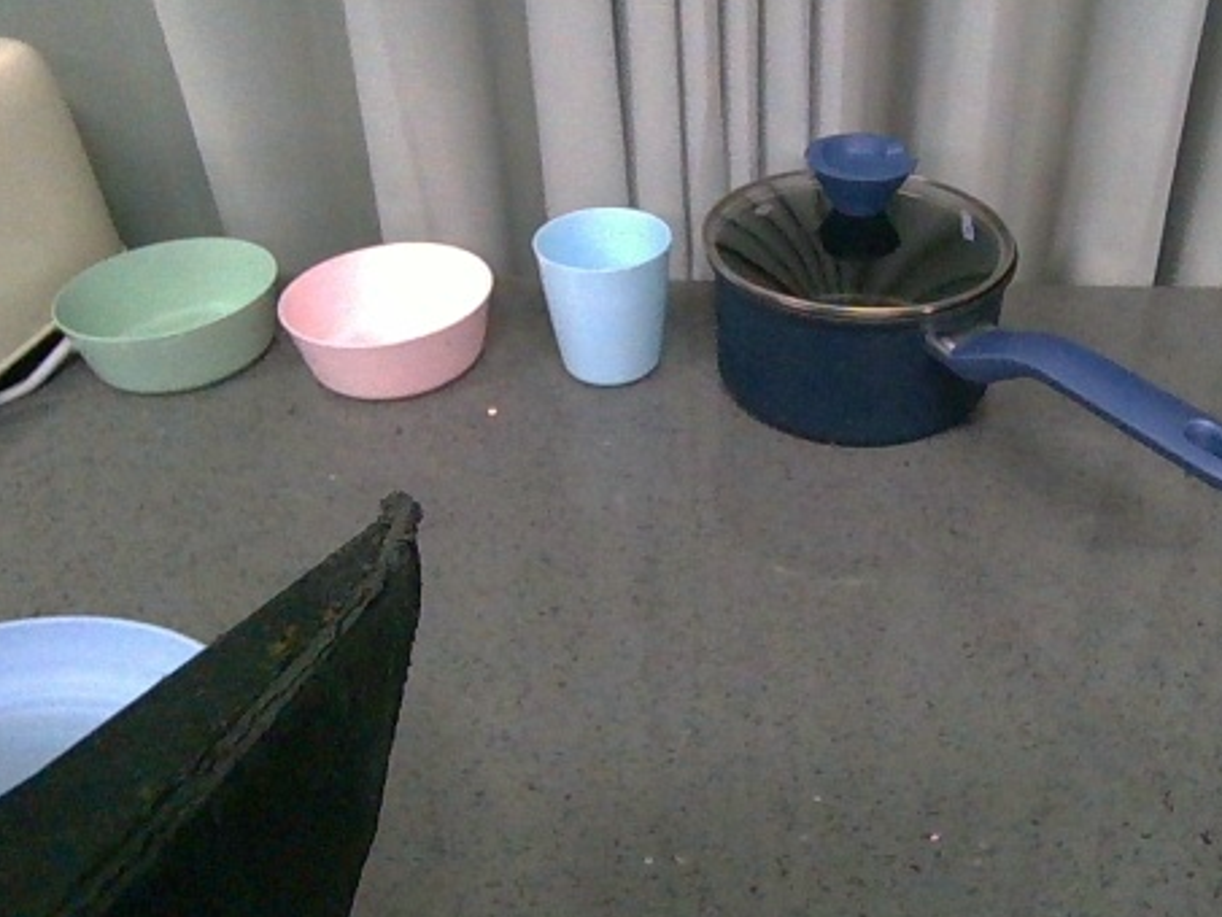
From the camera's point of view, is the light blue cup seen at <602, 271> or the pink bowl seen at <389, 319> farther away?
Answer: In terms of distance to the camera, between the pink bowl seen at <389, 319> and the light blue cup seen at <602, 271> the larger belongs to the pink bowl.
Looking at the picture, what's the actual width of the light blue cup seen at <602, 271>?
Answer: Width-wise, the light blue cup seen at <602, 271> comes in at 0.067 m.
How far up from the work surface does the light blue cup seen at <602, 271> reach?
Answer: The light blue cup seen at <602, 271> rises 0.083 m from the work surface.
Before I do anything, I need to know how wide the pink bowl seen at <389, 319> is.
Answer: The true width of the pink bowl seen at <389, 319> is 0.114 m.
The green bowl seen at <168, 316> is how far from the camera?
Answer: The green bowl seen at <168, 316> sits 0.664 m from the camera.
